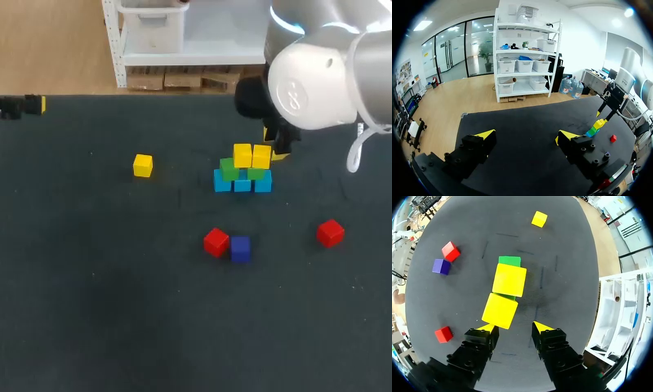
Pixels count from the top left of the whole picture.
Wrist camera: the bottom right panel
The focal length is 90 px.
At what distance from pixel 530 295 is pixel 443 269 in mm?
195

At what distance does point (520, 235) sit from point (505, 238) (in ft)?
0.115

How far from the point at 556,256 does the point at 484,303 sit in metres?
0.191

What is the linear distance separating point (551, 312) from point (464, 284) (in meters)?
0.195

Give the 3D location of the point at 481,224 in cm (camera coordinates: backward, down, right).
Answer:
(-16.2, -17.6, -10.2)

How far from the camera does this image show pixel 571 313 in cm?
20.0

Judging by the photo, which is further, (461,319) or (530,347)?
(530,347)

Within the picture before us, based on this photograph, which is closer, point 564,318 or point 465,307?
point 465,307

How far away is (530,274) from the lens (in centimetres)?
18.2

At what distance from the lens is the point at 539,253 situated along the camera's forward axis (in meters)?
0.186

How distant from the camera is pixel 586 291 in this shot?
0.684 ft

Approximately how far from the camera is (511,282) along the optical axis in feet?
0.287

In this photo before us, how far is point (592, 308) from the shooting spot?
8.43 inches

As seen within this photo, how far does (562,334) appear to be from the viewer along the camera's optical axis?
75 mm

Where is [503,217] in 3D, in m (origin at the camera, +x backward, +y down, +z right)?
(-0.171, -0.199, -0.047)

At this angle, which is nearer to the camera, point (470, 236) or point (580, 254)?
point (470, 236)

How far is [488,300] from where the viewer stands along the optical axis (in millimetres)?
85
